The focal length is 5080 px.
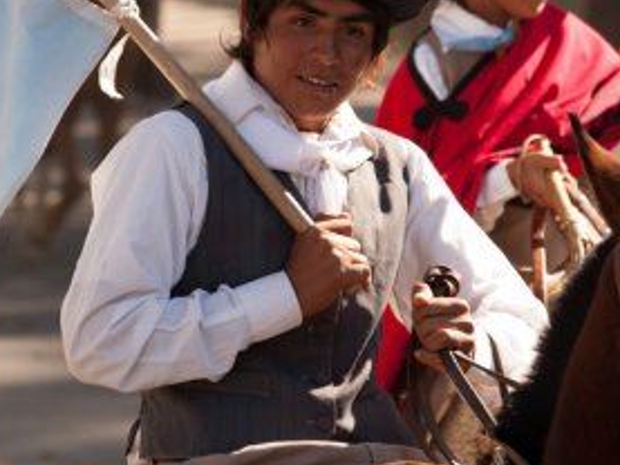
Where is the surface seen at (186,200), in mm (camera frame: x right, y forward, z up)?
(-229, 9428, 60)

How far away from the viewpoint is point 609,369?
27.1ft

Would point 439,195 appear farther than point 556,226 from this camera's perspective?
No

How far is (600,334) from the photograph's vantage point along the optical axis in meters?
8.31

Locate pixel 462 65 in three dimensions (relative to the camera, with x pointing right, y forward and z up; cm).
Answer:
(42, 1399, 46)

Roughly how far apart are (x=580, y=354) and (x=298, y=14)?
1.49 metres

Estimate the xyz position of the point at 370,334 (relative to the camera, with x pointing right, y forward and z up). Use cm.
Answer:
(12, 978, -20)

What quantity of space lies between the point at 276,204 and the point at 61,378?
1599 cm

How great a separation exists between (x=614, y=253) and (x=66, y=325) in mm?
1452

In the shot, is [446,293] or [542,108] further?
[542,108]

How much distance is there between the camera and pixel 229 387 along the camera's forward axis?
9516 mm

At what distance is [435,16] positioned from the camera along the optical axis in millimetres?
13944

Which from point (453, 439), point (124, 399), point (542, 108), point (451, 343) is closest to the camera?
point (451, 343)

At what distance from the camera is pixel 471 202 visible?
13.6m

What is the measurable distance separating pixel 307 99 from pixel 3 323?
60.0ft

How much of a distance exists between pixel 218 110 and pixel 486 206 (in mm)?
3968

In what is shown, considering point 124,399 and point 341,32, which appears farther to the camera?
point 124,399

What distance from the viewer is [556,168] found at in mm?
12782

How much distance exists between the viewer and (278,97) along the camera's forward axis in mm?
9798

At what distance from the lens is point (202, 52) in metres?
43.9

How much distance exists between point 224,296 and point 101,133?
2391cm

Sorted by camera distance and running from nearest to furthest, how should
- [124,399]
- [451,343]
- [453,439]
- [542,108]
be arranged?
[451,343] → [453,439] → [542,108] → [124,399]

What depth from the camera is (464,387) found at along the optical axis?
31.3ft
